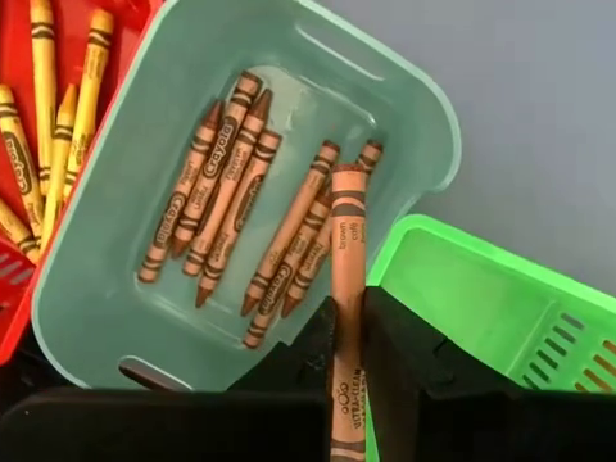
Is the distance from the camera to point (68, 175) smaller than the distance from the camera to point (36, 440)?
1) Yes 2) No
2
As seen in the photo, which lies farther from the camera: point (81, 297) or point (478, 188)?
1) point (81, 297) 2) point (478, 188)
2
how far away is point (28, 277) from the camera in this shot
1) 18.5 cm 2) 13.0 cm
1
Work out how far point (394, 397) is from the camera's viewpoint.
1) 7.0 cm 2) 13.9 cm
1
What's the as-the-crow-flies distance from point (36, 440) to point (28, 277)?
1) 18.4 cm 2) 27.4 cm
1
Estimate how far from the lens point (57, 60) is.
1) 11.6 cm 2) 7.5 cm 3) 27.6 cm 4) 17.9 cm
4
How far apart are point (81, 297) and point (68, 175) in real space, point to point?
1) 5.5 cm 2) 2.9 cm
1
